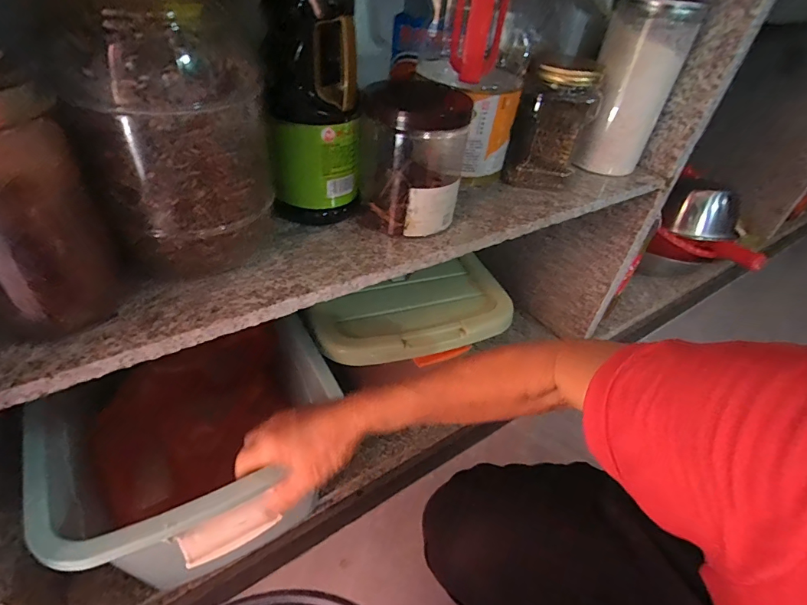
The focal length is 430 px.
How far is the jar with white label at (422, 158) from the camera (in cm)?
41.7
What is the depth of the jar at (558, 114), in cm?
51.1
